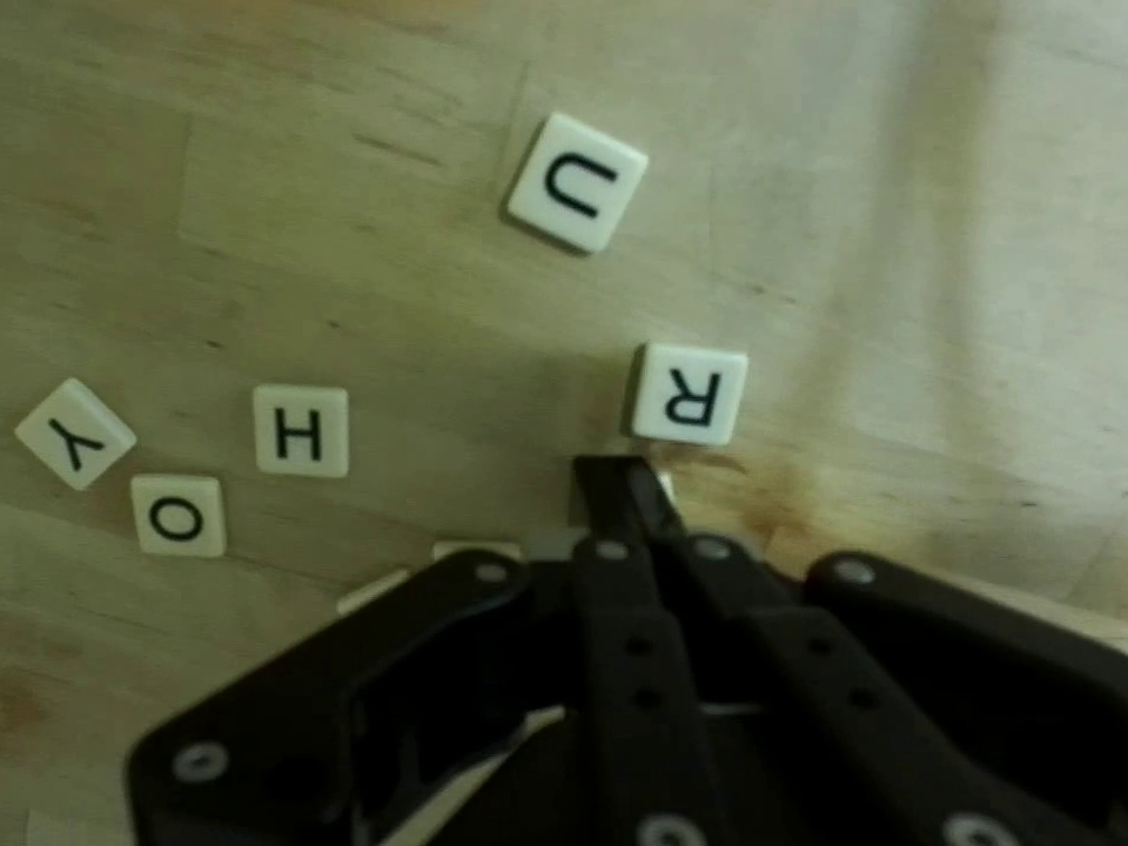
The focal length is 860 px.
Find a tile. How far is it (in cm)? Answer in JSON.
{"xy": [582, 172], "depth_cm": 14.8}
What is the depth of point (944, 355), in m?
0.158
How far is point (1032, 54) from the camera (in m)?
0.138
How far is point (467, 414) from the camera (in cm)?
17.3
